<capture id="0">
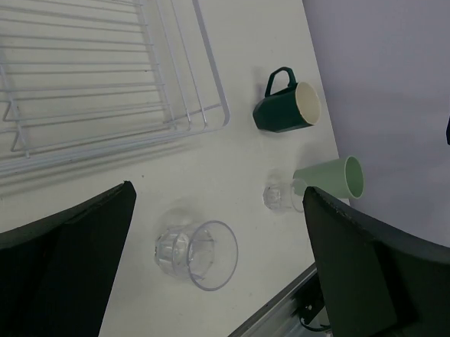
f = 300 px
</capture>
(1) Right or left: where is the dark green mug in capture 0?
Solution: Right.
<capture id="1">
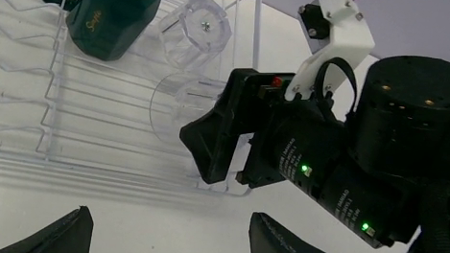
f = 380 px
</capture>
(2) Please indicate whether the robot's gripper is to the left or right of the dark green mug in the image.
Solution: Right.
